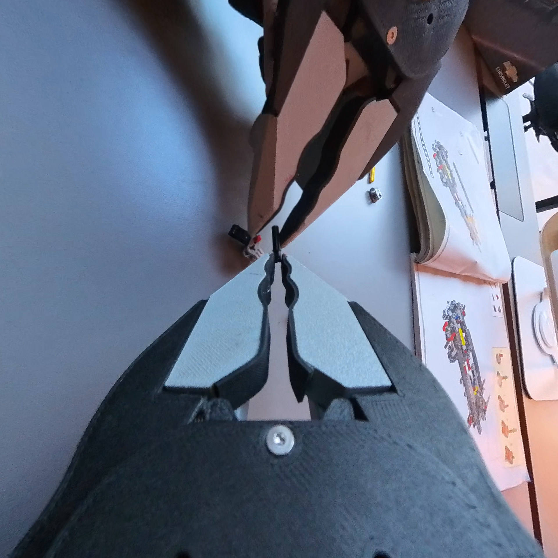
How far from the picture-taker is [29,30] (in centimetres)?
14.4

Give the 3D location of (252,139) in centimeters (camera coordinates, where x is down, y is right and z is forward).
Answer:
(-9.0, -1.7, 15.2)

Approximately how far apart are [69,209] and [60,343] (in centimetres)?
7.8

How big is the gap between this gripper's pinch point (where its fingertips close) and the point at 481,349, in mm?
319

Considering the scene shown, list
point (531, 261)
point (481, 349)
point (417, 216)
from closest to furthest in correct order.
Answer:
1. point (417, 216)
2. point (481, 349)
3. point (531, 261)

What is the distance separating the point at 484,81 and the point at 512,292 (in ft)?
1.317

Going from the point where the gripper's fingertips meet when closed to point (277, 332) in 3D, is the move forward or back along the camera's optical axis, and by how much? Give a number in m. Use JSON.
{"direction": "forward", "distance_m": 0.035}

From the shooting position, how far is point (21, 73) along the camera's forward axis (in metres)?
0.139

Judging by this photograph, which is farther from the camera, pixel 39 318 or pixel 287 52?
pixel 39 318

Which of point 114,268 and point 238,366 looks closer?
point 238,366

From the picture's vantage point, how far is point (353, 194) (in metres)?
0.249

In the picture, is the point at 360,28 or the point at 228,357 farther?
the point at 360,28

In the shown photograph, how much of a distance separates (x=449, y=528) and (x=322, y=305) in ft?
0.209

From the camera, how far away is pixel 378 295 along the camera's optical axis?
0.244 metres

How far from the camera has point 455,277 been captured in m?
0.303

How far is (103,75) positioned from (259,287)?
18.8 cm

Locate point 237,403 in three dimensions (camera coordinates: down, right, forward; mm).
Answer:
(38, -13, 71)

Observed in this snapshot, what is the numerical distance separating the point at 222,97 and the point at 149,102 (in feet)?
0.194

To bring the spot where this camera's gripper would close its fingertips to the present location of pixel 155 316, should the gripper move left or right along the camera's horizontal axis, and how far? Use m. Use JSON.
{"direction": "left", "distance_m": 0.080}

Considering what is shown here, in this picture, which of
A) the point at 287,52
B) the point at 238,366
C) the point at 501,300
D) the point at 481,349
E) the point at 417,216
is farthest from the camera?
the point at 501,300

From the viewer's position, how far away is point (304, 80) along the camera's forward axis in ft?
0.342

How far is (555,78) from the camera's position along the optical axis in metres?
1.539

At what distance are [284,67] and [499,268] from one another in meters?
0.386

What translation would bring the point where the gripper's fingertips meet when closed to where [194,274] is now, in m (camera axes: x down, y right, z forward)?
(0.011, -0.060, 0.014)

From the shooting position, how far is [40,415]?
0.122 metres

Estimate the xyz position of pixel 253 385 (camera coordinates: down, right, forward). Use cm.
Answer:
(3.3, -0.8, 7.1)

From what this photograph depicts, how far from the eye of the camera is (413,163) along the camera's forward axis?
28.8 centimetres
